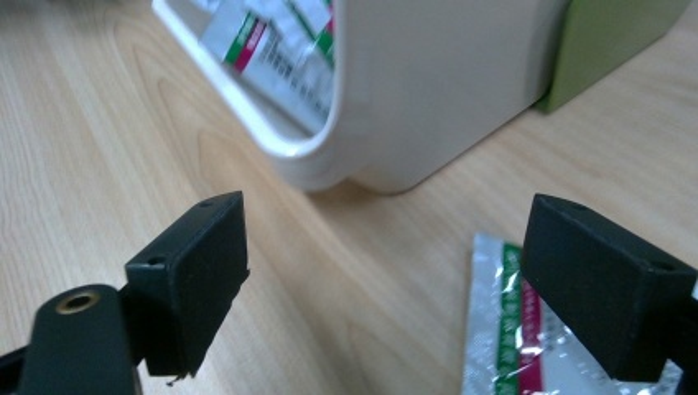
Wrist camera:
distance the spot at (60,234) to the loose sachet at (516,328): 18.9 cm
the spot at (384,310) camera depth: 13.1 cm
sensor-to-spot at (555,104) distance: 17.8 cm
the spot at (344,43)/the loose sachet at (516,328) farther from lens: The loose sachet at (516,328)
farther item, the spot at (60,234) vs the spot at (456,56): The spot at (60,234)
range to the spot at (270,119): 11.8 cm
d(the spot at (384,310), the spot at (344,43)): 9.3 cm
